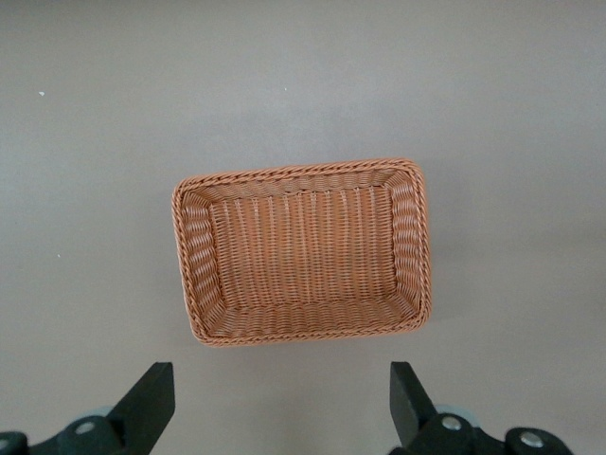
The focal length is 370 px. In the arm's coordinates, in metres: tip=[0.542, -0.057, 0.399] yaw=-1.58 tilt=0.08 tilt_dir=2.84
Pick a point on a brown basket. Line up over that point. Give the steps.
Brown basket: pixel (188, 284)
Where the gripper would land: (305, 229)
Error right in the image: about -0.160 m
Error up in the image: about -0.066 m
Image right, in the arm's axes = (cos(yaw), sin(yaw)) = (cos(-1.58), sin(-1.58)) = (-0.009, -1.000)
Image up, in the arm's axes = (-sin(yaw), cos(yaw)) = (1.000, -0.009)
Move = error right * image right + error up * image up = -0.160 * (-0.009, -1.000) + (-0.066) * (1.000, -0.009) = (-0.065, 0.161) m
Goal = tip + move = (0.542, -0.057) + (-0.065, 0.161) = (0.477, 0.104) m
Length of the move = sqrt((-0.065)^2 + 0.161^2) = 0.174 m
Lined up to begin with (within 0.02 m)? 0.174 >= 0.02, so no
